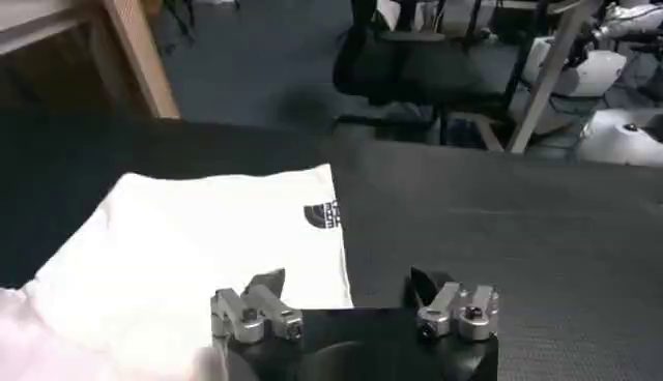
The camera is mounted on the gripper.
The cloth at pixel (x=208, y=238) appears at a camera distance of 0.246 m.
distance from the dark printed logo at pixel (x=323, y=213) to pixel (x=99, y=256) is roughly 0.161 m
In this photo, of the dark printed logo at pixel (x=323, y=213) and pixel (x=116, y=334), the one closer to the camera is pixel (x=116, y=334).
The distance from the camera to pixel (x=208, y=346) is 0.188 m.
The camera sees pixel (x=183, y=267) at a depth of 0.226 m.
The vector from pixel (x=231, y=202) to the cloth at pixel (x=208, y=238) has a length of 0.040 m.
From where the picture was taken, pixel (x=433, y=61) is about 1.336 m away.
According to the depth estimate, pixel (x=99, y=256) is 0.231 m from the camera.
